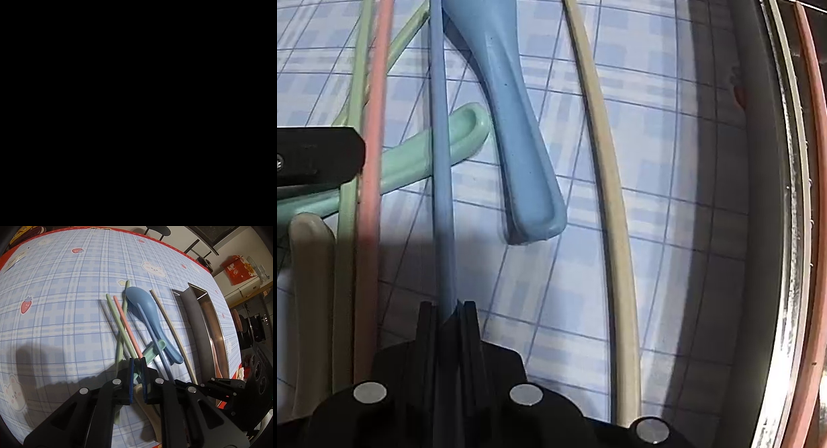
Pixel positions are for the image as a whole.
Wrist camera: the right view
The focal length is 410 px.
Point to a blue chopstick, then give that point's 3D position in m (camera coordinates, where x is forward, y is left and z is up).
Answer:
[440, 135], at (0.143, 0.040, 0.032)

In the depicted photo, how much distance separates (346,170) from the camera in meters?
0.13

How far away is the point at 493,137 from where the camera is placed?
150 mm

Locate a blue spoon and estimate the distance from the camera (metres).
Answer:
[502, 83], 0.148 metres

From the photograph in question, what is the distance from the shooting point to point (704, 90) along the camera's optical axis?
15.2cm

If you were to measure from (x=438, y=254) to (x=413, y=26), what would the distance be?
0.11 meters

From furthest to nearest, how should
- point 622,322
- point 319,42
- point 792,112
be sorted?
point 319,42, point 622,322, point 792,112

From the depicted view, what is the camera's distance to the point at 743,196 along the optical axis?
0.459ft

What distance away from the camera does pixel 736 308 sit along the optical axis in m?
0.13

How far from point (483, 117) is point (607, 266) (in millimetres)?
67

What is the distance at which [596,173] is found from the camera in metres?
0.14

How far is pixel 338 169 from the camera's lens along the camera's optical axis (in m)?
0.12

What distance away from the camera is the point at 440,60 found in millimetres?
157

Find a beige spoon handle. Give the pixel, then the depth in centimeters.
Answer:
(309, 285), 12.6 centimeters

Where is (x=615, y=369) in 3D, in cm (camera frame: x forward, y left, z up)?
(12.5, -2.2, -4.5)

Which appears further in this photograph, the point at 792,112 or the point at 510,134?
the point at 510,134

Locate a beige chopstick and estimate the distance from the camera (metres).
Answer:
(602,177), 0.141 metres

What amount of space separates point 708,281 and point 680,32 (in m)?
0.10

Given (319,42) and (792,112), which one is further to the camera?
(319,42)

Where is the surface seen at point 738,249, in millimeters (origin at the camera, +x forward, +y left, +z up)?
(134, -66, -9)

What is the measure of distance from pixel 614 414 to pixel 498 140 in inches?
4.00
